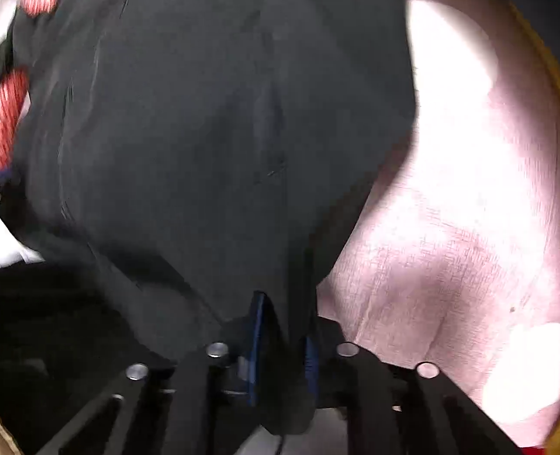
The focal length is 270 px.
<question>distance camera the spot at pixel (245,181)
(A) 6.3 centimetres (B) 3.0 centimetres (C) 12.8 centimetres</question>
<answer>(C) 12.8 centimetres</answer>
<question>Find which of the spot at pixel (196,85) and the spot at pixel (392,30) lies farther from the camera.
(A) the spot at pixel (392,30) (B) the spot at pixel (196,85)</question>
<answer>(B) the spot at pixel (196,85)</answer>
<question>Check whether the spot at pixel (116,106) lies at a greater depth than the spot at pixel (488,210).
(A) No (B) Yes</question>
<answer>(B) Yes</answer>
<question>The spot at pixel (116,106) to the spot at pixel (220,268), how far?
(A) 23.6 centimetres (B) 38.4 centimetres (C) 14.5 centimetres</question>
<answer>(C) 14.5 centimetres</answer>
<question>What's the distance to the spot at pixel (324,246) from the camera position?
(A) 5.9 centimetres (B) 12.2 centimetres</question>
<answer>(B) 12.2 centimetres</answer>
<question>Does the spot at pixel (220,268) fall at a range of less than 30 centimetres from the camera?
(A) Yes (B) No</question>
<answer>(A) Yes</answer>
